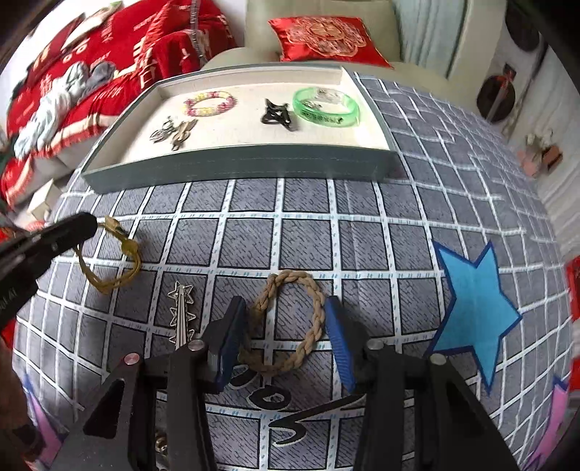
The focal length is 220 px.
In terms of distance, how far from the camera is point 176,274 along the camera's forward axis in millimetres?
136

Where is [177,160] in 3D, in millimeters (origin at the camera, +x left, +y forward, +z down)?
(81, 147, -67)

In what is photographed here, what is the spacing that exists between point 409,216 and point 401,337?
9.3cm

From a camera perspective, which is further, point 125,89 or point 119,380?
point 125,89

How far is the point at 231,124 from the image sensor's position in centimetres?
20.4

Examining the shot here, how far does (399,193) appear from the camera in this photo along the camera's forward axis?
0.543 feet

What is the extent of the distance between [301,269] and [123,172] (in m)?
0.17

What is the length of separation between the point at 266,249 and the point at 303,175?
0.224ft

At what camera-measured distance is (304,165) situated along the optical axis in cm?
15.7

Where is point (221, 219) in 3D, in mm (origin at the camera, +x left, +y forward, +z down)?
(44, 155, -20)

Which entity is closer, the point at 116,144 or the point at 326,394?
the point at 326,394

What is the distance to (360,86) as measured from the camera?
0.20 metres

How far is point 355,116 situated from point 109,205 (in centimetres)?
26.6

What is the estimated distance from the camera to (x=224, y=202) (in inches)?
6.34

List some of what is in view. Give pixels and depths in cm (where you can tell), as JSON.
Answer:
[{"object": "yellow cord bracelet", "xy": [111, 261]}, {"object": "blue star", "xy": [475, 312]}, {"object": "silver star-shaped hairpin", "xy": [180, 312], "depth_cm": 12.3}, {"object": "tan braided rope bracelet", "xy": [290, 322]}]

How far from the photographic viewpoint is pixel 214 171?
0.16m

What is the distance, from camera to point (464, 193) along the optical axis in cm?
17.0

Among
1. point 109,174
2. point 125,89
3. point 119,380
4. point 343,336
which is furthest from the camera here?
point 125,89
